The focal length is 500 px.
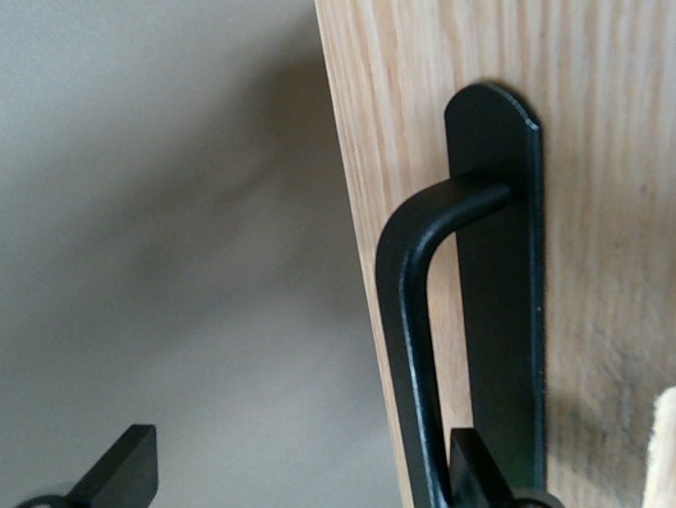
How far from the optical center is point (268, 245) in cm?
37.3

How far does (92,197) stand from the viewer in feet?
1.007

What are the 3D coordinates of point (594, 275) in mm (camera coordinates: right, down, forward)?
(60, 5, 116)

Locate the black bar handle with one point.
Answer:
(414, 361)

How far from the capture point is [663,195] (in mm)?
97

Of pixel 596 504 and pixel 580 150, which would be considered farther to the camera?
pixel 596 504

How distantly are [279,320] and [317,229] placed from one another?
80mm

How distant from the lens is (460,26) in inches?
4.88

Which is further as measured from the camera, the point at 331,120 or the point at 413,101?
the point at 331,120

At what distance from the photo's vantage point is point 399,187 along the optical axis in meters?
0.169

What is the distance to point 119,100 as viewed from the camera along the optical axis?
29.5cm

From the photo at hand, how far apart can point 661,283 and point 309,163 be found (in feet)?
0.939

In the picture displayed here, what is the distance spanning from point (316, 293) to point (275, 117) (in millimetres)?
145

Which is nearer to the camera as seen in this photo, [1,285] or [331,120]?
[1,285]

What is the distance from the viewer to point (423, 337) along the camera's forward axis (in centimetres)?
12.6

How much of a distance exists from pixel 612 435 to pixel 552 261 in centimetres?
4.8

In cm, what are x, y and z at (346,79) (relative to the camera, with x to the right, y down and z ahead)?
(0.3, -6.1, 17.5)

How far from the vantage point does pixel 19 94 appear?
273mm
